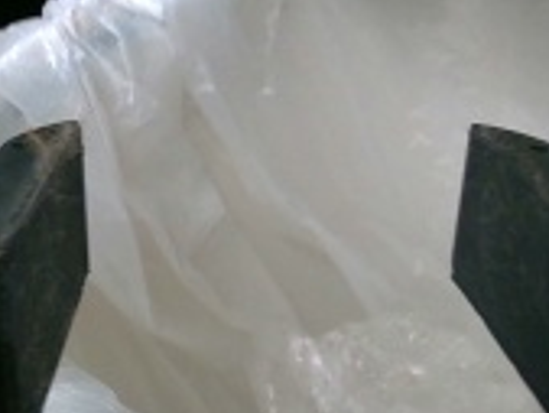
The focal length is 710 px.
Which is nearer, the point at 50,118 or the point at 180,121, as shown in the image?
the point at 50,118

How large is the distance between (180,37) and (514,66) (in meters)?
0.11

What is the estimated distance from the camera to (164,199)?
0.775ft

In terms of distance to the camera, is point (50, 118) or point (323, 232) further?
point (323, 232)

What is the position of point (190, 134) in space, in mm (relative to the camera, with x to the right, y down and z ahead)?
(-29, -24, 237)

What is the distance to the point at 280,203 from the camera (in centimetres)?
26.7

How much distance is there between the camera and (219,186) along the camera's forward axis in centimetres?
25.4

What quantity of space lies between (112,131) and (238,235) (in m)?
0.07

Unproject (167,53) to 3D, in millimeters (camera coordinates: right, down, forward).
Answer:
(-34, -49, 220)

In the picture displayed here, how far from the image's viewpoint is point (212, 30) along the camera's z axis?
0.23 meters

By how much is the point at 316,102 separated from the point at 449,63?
49 millimetres

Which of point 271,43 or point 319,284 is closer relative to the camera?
point 271,43

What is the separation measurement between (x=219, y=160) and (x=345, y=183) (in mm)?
55

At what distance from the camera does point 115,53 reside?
21.0 centimetres

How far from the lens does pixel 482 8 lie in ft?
0.79

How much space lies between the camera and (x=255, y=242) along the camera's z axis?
0.27m

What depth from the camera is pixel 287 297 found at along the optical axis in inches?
10.76

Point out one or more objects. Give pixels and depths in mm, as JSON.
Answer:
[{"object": "liner", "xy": [293, 89], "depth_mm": 254}]
